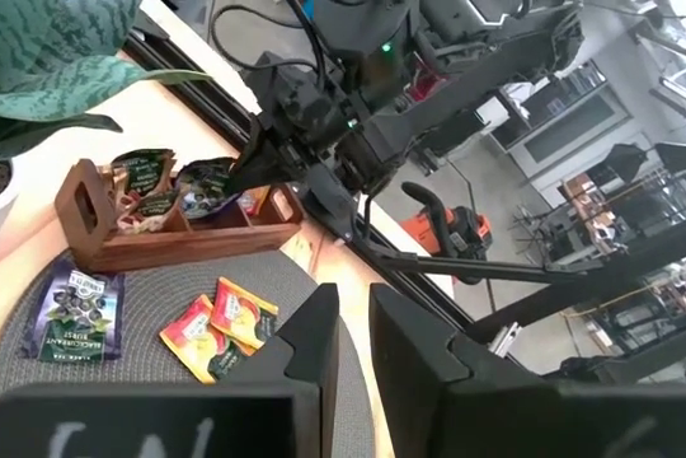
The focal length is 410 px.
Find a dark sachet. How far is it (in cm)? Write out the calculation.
Location: (75, 319)
Edges: (69, 361), (88, 275)
Size in the image = sqrt((88 - 69)^2 + (361 - 275)^2) = 88 px
Real size ≈ 6.4 cm
Distance from the camera = focal length * real size / size in the image = 410 * 6.4 / 88 = 29.8 cm
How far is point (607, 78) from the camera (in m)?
4.475
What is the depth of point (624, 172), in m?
4.378
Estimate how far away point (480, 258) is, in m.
2.106
